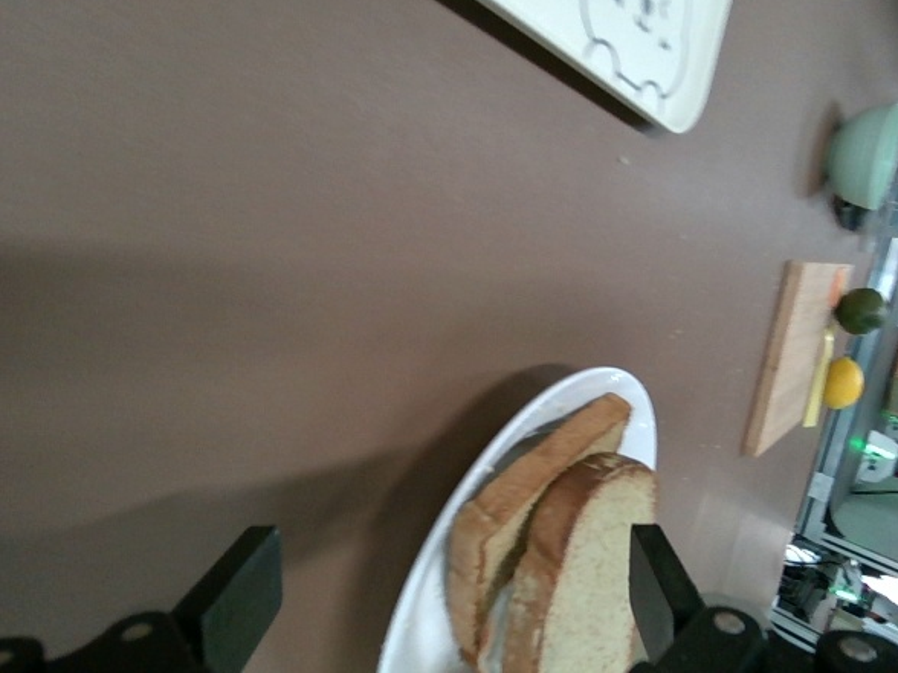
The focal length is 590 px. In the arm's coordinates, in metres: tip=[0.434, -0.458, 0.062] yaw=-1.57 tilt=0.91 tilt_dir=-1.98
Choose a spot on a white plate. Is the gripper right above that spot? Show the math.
White plate: pixel (419, 646)
Going straight down, the gripper lands at: (314, 445)
Gap right in the image ~ 0.021 m
Gap up in the image ~ -0.104 m
Image right, in the arm's axes = (cos(yaw), sin(yaw)) = (cos(-1.57), sin(-1.57)) = (0.001, -1.000)
Image up, in the arm's axes = (-sin(yaw), cos(yaw)) = (1.000, 0.001)
Move = gap right * image right + gap up * image up = 0.021 * (0.001, -1.000) + (-0.104) * (1.000, 0.001) = (-0.104, -0.021) m
Goal = tip + move = (0.434, -0.458) + (-0.104, -0.021) = (0.330, -0.479) m
Distance to move = sqrt((-0.104)**2 + (-0.021)**2) = 0.106 m
Lined up (within 0.02 m)? 0.106 >= 0.02, so no
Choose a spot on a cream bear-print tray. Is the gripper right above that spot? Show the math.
Cream bear-print tray: pixel (633, 12)
Going straight down, the gripper lands at: (314, 445)
Gap right in the image ~ 0.201 m
Gap up in the image ~ 0.142 m
Image right, in the arm's axes = (cos(yaw), sin(yaw)) = (cos(-1.57), sin(-1.57)) = (0.001, -1.000)
Image up, in the arm's axes = (-sin(yaw), cos(yaw)) = (1.000, 0.001)
Move = gap right * image right + gap up * image up = 0.201 * (0.001, -1.000) + 0.142 * (1.000, 0.001) = (0.142, -0.201) m
Goal = tip + move = (0.434, -0.458) + (0.142, -0.201) = (0.576, -0.659) m
Distance to move = sqrt(0.142**2 + (-0.201)**2) = 0.246 m
Lined up (within 0.02 m)? 0.246 >= 0.02, so no
